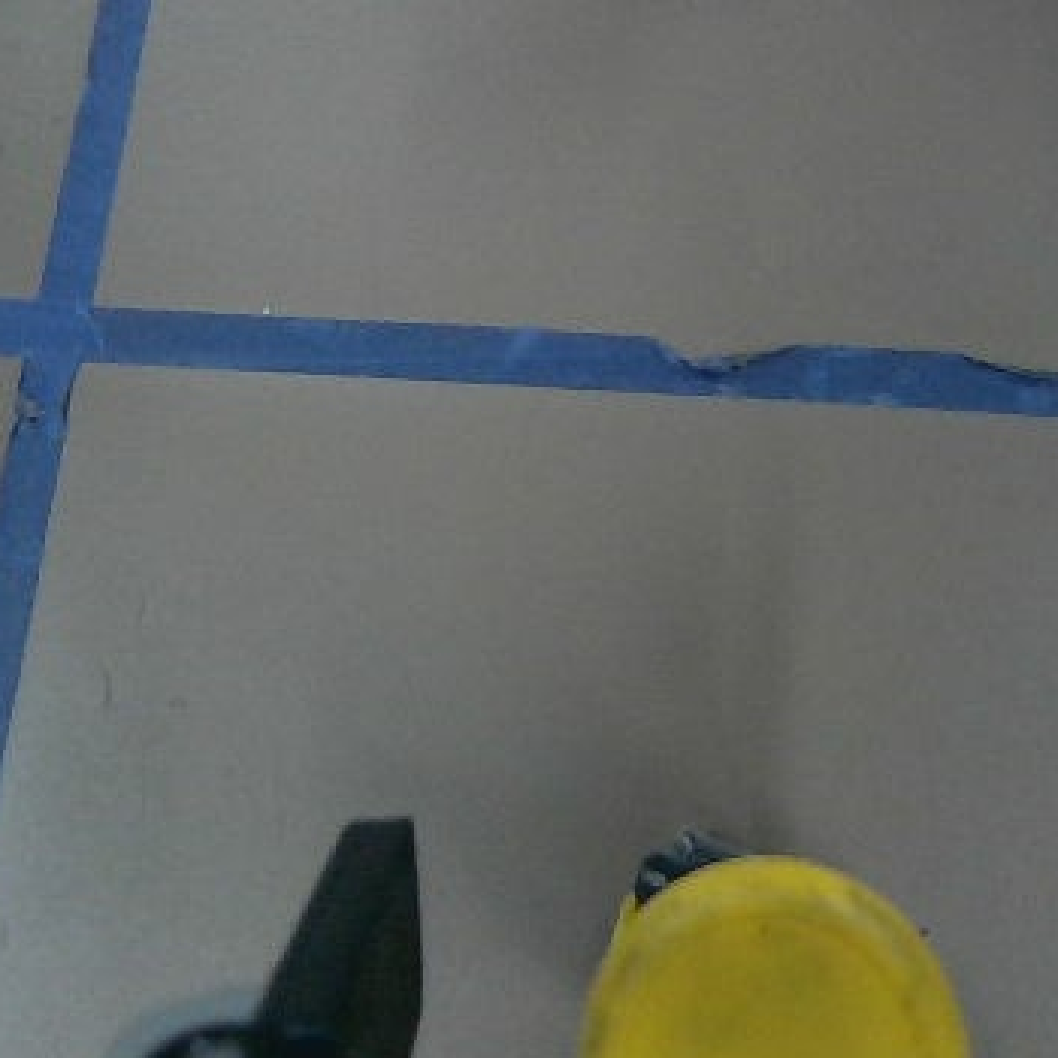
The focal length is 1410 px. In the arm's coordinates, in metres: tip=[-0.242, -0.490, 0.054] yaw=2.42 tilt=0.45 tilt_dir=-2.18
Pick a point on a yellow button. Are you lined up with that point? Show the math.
Yellow button: pixel (769, 1020)
Going straight down, the gripper lands at: (761, 872)
Offset right in the image ≈ 0.000 m
Offset up in the image ≈ -0.017 m
Image right, in the arm's axes = (cos(yaw), sin(yaw)) = (cos(2.42), sin(2.42)) = (-0.751, 0.661)
Image up, in the arm's axes = (-sin(yaw), cos(yaw)) = (-0.661, -0.751)
Move = offset right * image right + offset up * image up = 0.000 * (-0.751, 0.661) + (-0.017) * (-0.661, -0.751) = (0.011, 0.013) m
Target = tip + move = (-0.242, -0.490) + (0.011, 0.013) = (-0.231, -0.477) m
Length of the move = sqrt(0.011^2 + 0.013^2) = 0.017 m
Lined up (within 0.02 m)? 0.017 < 0.02, so yes
